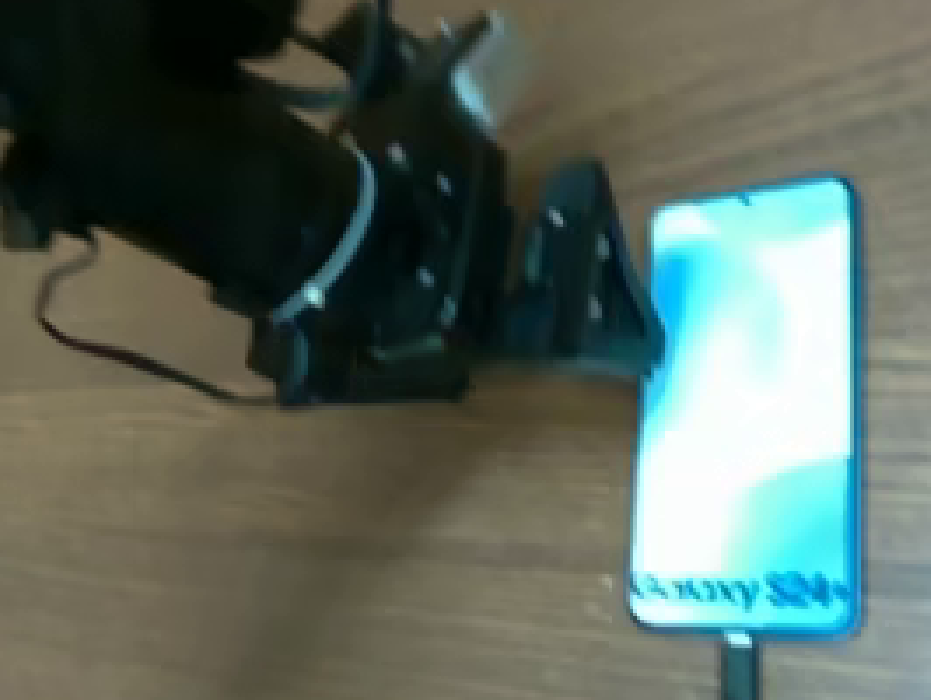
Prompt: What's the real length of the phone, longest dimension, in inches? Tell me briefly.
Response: Roughly 6.2 in at its longest.

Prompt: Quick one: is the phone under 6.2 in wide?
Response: Yes.

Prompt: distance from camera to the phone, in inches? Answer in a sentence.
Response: The phone sits about 15.0 in away.

